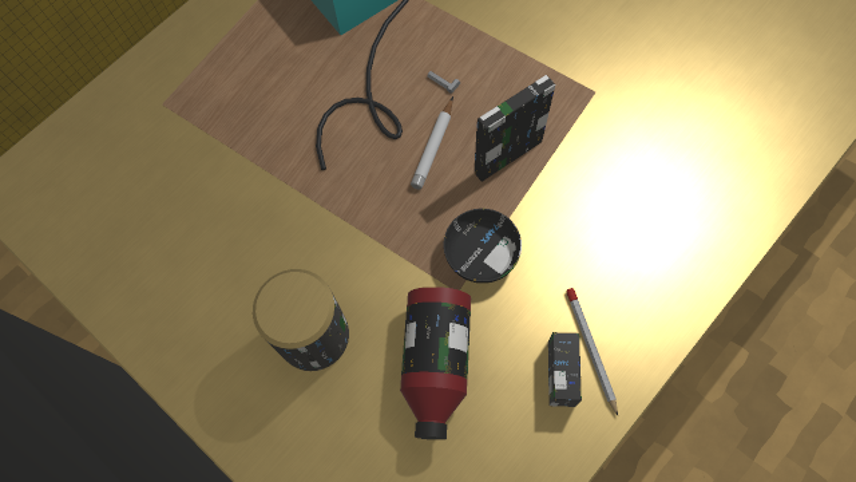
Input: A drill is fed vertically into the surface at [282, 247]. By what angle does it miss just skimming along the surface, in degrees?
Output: 90
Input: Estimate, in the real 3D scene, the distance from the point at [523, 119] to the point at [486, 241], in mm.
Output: 134
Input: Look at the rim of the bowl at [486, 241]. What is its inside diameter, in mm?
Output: 78
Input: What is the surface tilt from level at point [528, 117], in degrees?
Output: 90
